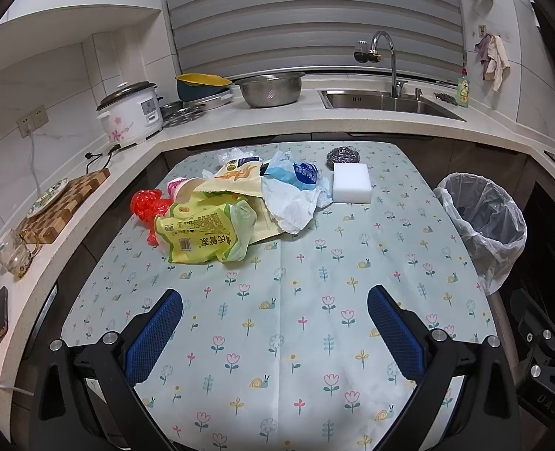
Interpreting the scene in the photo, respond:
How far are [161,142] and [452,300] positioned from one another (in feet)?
2.783

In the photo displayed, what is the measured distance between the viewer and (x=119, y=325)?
0.836 ft

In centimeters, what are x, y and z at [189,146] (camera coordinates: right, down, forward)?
(-28.7, -25.6, 67.5)

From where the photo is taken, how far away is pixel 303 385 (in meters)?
0.187

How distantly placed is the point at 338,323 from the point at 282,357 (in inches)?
2.86

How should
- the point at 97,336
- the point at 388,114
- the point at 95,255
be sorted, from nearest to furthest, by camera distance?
the point at 97,336, the point at 95,255, the point at 388,114

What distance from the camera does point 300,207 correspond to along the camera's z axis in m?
0.346

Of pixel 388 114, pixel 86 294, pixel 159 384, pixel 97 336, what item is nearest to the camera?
pixel 159 384

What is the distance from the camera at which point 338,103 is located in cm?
96.0

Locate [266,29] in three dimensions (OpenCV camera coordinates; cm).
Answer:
(-5.1, -98.1, 82.9)

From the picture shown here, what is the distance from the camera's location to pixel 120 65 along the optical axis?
2.659 ft

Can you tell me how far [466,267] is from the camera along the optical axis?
247mm

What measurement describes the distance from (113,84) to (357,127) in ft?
4.079

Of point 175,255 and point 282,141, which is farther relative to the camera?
point 282,141

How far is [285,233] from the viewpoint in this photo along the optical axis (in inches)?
14.08

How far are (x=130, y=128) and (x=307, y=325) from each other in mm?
837

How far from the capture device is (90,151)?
836 mm

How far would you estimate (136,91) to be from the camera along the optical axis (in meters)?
0.592

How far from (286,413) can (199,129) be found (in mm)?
751

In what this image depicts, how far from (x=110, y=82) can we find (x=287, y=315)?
4.483 feet

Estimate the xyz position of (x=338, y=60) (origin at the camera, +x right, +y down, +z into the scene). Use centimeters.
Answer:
(31.9, -84.3, 91.6)

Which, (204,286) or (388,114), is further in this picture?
(388,114)

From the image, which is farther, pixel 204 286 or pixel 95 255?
pixel 95 255
